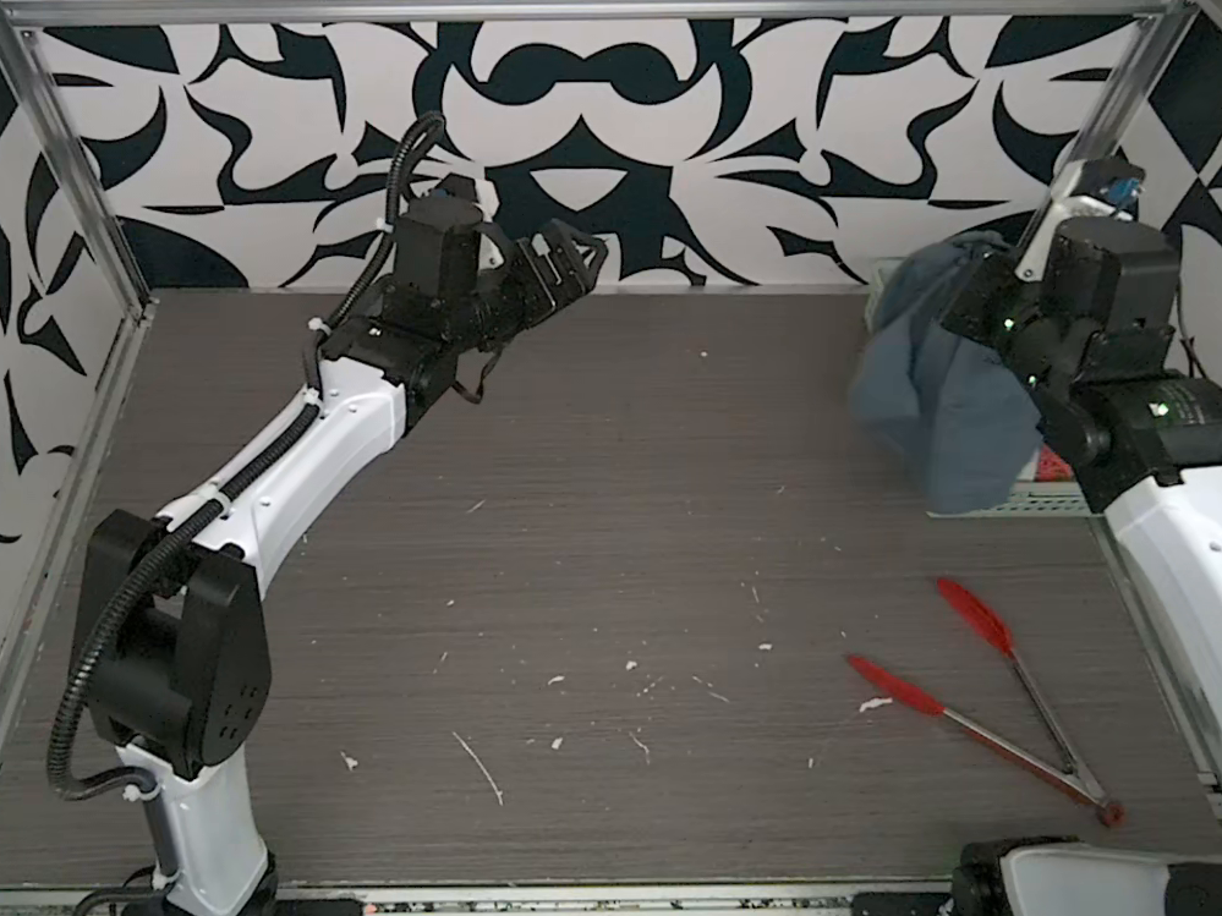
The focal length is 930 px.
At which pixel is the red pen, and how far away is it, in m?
(982, 619), 0.927 m
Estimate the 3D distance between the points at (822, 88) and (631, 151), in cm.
22.8
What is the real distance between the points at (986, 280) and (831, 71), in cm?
48.7
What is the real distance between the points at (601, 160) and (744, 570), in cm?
51.2
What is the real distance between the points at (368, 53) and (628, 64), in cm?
28.7
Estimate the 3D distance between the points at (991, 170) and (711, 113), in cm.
36.8
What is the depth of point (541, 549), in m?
0.995
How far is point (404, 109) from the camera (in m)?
1.077
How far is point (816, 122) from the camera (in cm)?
110.2
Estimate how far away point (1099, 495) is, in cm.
52.0
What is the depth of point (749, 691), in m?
0.899
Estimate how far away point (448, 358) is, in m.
0.674
